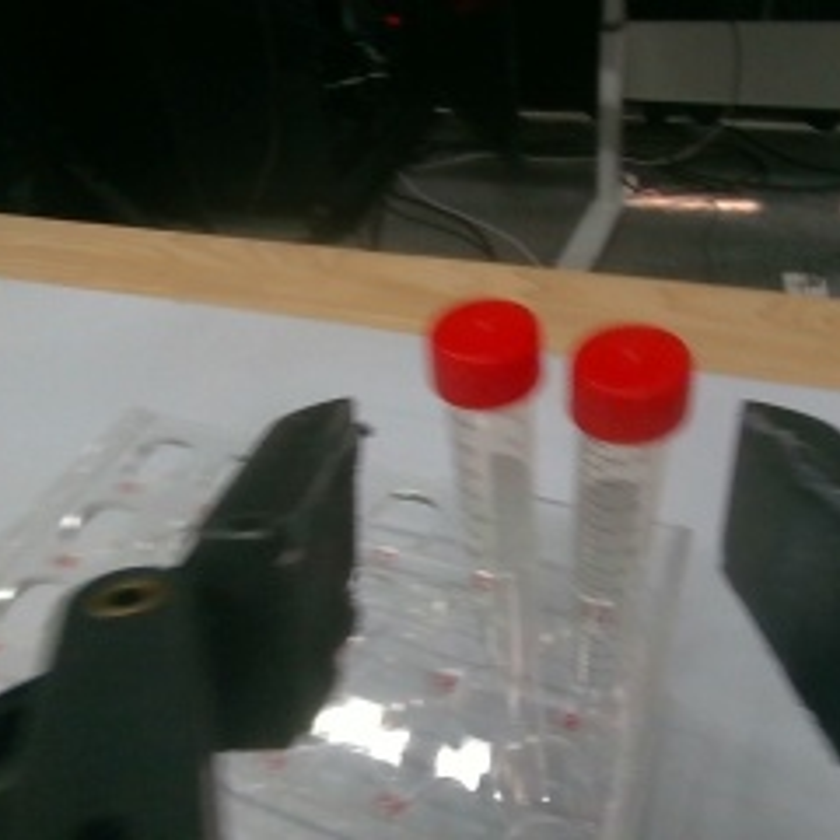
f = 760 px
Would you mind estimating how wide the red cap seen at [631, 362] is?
18 mm
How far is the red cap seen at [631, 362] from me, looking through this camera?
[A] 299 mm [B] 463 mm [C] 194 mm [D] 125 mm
[D] 125 mm
